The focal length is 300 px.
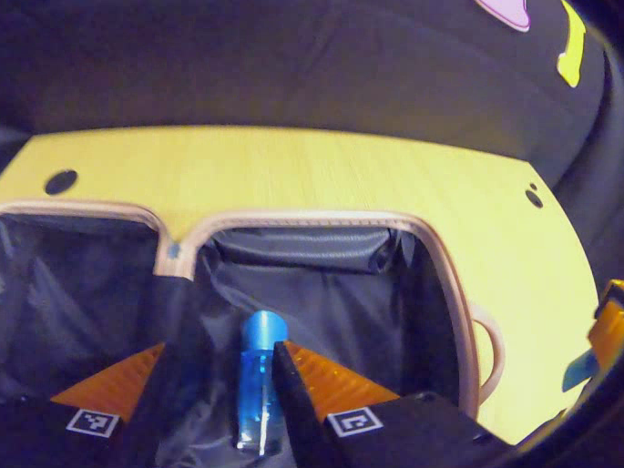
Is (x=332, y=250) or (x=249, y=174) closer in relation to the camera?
(x=332, y=250)

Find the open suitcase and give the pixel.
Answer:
(467, 310)

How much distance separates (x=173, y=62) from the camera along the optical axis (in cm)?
25.4

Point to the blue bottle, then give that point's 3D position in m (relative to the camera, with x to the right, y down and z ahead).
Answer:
[257,380], at (-0.024, 0.092, 0.141)

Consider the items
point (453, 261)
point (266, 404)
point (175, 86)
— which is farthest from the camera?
point (175, 86)

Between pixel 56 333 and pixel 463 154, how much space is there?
673 millimetres

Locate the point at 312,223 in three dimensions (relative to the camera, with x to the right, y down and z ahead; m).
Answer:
(0.000, -0.010, 0.246)

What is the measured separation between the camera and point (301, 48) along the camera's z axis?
0.907ft

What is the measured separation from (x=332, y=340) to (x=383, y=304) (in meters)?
0.063

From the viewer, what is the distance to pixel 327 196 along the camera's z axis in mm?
382

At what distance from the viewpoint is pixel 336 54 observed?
11.44 inches

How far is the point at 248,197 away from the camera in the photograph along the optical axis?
351 mm

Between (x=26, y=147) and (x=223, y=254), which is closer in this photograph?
(x=223, y=254)

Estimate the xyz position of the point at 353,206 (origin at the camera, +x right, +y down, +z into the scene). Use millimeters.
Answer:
(56, -40, 383)

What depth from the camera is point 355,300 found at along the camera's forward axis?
0.887 feet

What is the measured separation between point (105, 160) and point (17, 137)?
216 millimetres

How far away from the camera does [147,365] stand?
100mm

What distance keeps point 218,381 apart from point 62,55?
1.387ft

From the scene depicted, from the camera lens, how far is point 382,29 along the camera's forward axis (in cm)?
25.9
